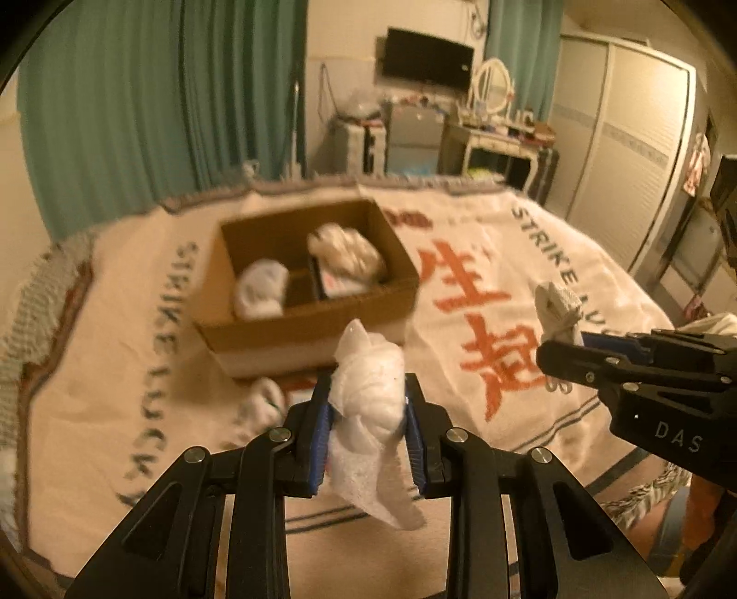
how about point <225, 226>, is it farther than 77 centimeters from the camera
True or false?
false
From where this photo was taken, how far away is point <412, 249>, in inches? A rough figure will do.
19 inches
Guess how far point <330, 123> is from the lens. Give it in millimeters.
1787 millimeters
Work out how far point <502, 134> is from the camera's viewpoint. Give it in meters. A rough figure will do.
1.73 meters
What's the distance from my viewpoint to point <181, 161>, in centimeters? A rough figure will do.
149 centimeters
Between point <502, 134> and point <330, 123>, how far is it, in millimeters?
1342 millimeters
